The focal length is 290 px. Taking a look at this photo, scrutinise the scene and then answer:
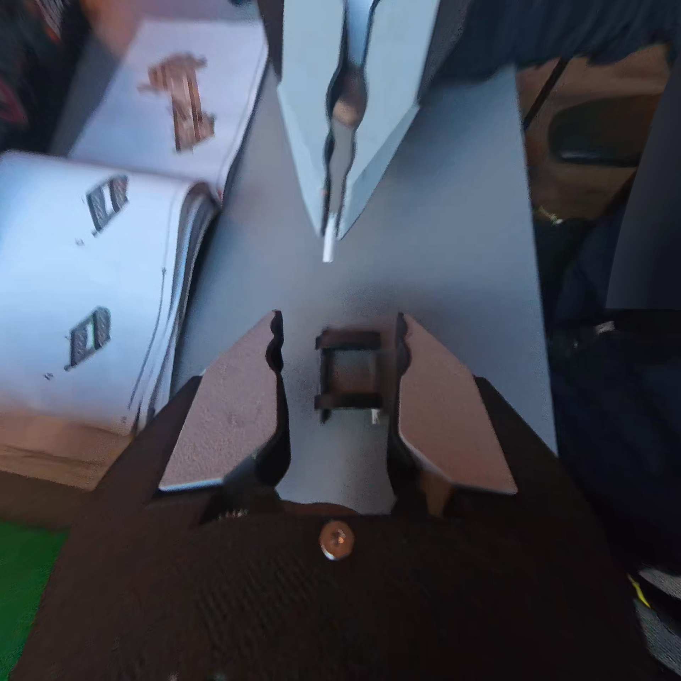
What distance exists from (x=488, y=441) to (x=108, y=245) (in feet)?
0.73

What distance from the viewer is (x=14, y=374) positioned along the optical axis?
0.17 meters

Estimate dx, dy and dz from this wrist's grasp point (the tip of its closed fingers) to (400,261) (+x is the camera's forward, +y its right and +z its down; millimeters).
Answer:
(44, 41, -39)

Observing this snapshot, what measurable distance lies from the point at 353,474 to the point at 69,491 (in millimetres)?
160

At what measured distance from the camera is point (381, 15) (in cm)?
11.6

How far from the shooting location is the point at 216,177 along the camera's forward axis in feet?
0.69

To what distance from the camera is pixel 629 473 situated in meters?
0.23

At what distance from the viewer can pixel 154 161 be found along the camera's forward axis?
21.8cm

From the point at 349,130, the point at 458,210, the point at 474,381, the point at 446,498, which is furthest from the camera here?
the point at 349,130

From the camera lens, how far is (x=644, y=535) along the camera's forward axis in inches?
9.93

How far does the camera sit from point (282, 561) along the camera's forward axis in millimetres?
47

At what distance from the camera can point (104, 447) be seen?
0.537 feet

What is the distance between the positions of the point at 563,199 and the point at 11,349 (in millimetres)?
1498

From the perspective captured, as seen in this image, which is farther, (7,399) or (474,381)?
(7,399)

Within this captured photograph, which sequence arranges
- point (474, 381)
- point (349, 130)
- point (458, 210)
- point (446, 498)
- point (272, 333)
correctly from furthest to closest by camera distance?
point (349, 130), point (458, 210), point (272, 333), point (474, 381), point (446, 498)

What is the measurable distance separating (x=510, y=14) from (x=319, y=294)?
0.25m

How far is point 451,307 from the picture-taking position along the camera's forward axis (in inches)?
7.35

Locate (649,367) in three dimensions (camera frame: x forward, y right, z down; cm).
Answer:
(20.2, 21.8, 1.9)

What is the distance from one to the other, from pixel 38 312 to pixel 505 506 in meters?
0.26

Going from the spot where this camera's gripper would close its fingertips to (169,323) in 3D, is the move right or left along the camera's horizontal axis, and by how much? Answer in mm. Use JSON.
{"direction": "left", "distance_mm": 104}

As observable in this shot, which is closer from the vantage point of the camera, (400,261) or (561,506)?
(561,506)

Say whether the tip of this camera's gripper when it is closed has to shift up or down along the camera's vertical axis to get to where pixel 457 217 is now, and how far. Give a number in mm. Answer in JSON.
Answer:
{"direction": "up", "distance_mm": 73}

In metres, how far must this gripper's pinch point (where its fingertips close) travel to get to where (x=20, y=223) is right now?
0.21

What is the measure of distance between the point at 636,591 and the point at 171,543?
19.00 inches

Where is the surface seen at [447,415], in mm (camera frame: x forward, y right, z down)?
(78, 29, 21)

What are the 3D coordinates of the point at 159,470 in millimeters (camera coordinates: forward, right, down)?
(64, -41, 29)

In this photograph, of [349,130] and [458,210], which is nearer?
[458,210]
